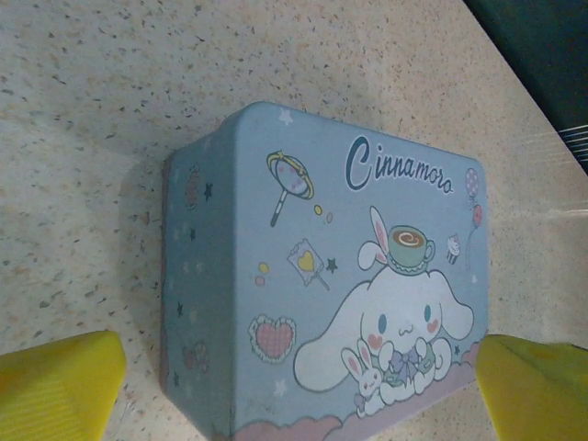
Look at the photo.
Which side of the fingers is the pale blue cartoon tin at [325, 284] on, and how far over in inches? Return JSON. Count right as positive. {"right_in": 0.4}
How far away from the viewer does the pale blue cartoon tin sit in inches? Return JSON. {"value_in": 5.2}
